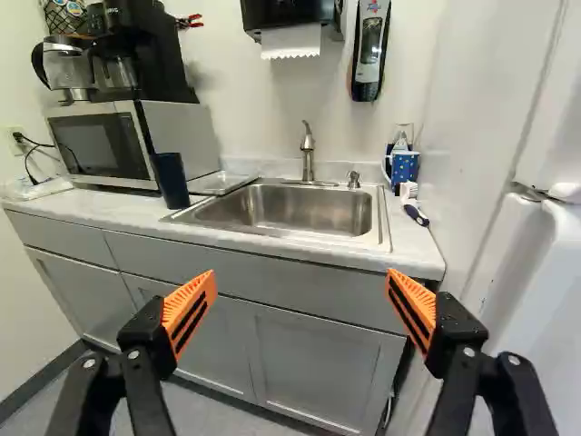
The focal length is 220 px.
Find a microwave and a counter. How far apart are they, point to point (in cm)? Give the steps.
Microwave: at (99, 145), depth ≈ 75.6 cm
Counter: at (82, 205), depth ≈ 72.1 cm
Difference across the image ≈ 22.1 cm
Depth difference = 75.6 - 72.1 = 3.5 cm
Total distance = √(difference across the image² + depth difference²) = √(22.1² + 3.5²) = 22.4 cm
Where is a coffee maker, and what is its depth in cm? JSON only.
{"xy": [149, 54], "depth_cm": 72.1}
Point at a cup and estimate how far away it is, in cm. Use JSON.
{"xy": [171, 183], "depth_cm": 63.8}
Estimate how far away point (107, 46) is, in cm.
70.2
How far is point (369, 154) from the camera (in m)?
0.909
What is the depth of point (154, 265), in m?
0.650
